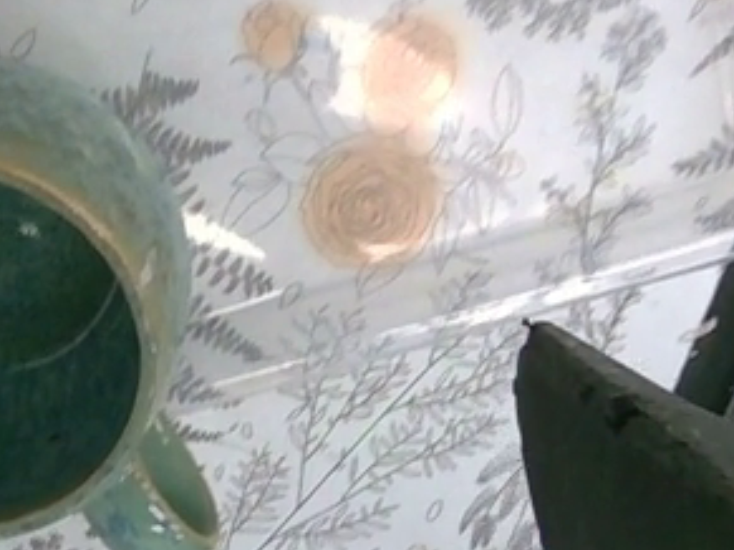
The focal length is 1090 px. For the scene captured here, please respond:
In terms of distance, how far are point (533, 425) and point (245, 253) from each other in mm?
185

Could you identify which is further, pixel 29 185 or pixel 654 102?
pixel 654 102

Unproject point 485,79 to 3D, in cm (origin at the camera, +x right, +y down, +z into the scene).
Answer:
(3.3, -5.6, 31.2)

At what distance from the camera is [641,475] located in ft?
0.347

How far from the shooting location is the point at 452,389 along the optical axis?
1.135 ft

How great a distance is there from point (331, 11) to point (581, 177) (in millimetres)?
90

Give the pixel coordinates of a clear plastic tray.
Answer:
(581,46)

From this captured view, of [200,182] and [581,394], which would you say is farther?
[200,182]

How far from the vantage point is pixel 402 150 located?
315 mm

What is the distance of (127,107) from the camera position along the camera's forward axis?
0.296 m

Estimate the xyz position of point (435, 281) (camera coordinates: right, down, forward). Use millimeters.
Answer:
(19, 1, 332)

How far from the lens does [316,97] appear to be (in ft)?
1.000

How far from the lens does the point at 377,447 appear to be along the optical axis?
13.72 inches

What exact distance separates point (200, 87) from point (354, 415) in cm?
11.4

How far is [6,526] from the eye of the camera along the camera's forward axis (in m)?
0.239

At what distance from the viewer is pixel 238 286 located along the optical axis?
32.1 cm

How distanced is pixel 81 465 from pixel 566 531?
147 mm
